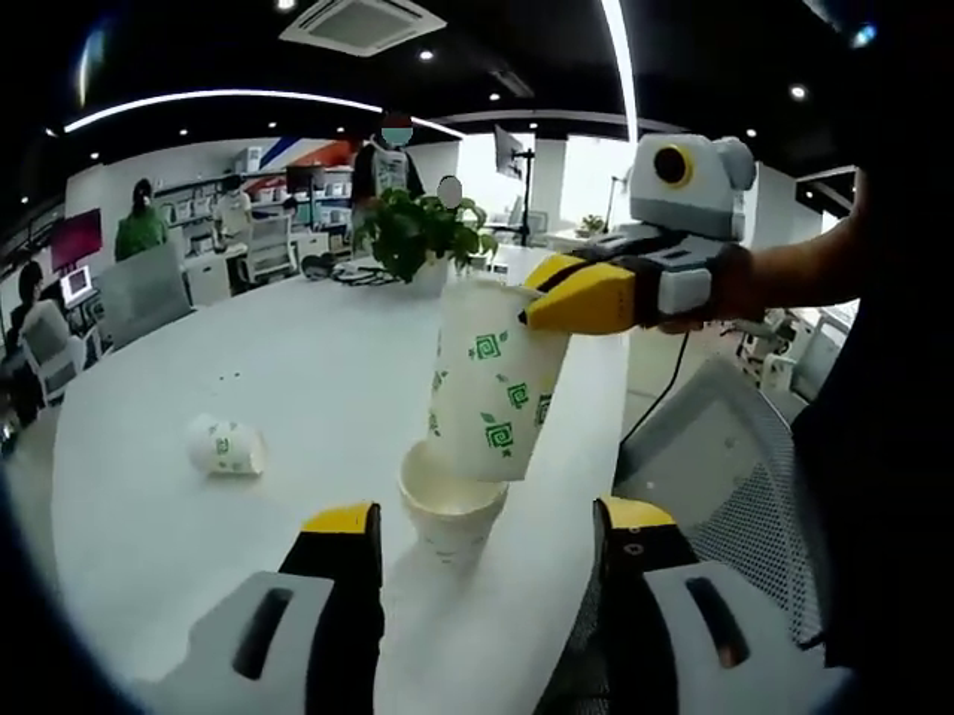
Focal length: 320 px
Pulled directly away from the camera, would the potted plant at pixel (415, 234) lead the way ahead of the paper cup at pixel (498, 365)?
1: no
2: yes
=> 2
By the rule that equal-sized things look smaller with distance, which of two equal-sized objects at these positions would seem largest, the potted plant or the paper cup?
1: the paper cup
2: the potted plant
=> 1
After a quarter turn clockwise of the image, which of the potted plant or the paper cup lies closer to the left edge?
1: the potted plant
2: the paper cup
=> 2
